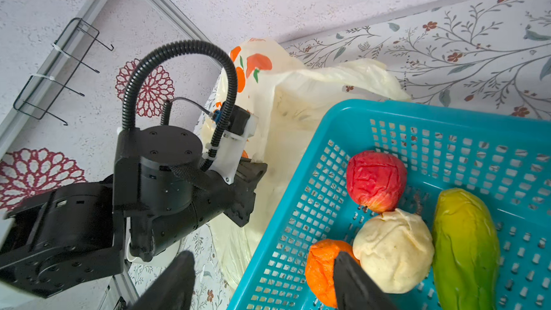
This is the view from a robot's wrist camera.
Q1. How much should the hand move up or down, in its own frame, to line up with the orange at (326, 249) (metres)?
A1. It's 0.137 metres down.

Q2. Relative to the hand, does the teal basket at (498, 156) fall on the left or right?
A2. Hmm, right.

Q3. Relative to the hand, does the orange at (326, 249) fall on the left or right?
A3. Hmm, right.

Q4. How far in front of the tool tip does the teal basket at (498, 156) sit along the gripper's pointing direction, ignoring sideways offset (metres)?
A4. Approximately 0.091 metres.

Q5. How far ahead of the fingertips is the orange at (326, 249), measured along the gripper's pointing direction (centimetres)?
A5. Roughly 11.3 centimetres.

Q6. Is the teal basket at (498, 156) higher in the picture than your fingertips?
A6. Yes.

